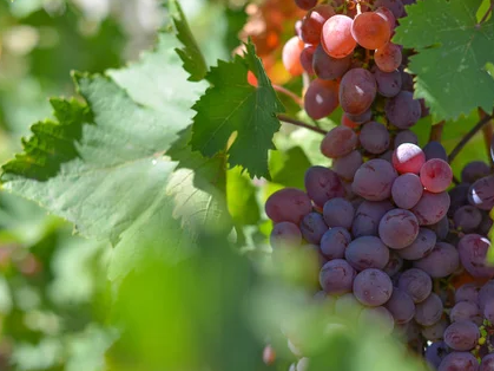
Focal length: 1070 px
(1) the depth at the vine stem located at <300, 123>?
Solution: 0.59 metres or so.
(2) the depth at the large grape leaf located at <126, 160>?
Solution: 0.61 metres or so.
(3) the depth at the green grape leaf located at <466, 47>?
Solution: 0.52 metres or so.
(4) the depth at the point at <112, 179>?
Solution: 0.61 metres or so.
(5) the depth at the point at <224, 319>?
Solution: 0.32 metres or so.
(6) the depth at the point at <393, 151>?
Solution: 0.55 metres or so.
